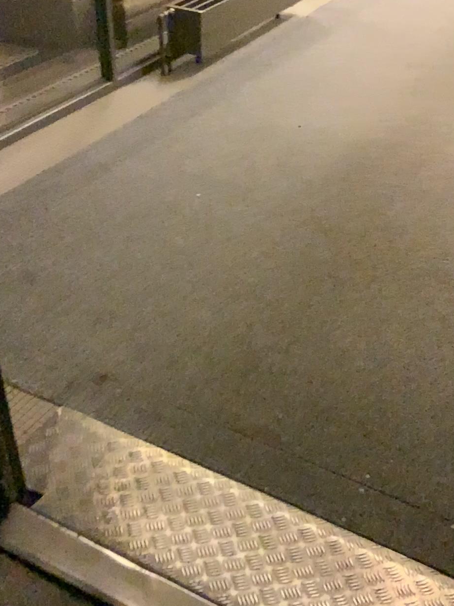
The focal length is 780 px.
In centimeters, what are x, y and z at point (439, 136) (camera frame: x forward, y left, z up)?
(325, -88, 70)

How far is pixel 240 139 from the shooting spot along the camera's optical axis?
3229 mm

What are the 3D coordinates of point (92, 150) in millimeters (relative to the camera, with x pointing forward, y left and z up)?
(3132, 539, 609)

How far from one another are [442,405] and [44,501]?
983 millimetres

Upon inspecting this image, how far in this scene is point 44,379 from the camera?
2.02m

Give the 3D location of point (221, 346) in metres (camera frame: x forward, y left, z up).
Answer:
(2.14, 0.01, -0.12)

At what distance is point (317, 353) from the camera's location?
2.11 m

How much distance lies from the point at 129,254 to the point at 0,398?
100 cm

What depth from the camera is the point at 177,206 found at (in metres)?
2.77

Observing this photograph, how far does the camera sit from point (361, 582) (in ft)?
4.96

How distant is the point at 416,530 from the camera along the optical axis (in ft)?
5.37

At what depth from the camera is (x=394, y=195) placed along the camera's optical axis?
9.32 ft

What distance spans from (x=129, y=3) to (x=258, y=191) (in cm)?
200

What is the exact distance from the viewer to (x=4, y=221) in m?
2.69

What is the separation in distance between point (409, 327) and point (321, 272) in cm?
36

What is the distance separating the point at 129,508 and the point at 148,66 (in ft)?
9.11

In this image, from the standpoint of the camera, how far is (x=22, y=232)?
263 cm
